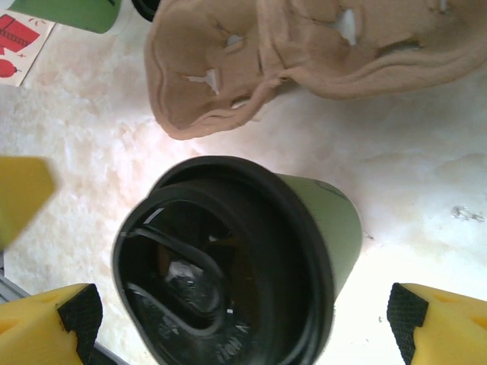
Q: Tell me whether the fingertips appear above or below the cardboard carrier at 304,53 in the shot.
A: below
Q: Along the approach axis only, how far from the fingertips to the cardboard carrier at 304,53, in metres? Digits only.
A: 0.108
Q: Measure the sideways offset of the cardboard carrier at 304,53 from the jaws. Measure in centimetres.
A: 3.3 right
